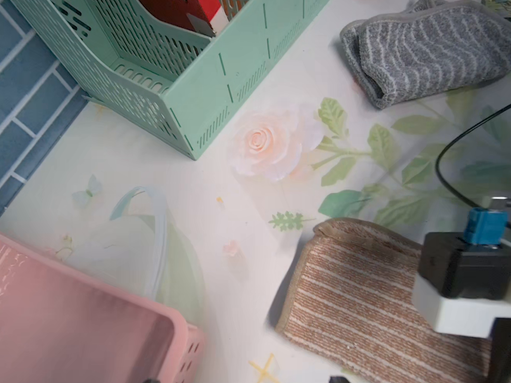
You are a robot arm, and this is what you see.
A cursor meant for the dishcloth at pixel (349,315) was placed on the yellow cross by mistake. Which direction, as seen in this photo, corrects it: right or left?
[A] left [B] right
[B]
Suppose someone nudged the dishcloth farther from the gripper. In the camera's view, would it shift left or right?
[A] left [B] right
[B]
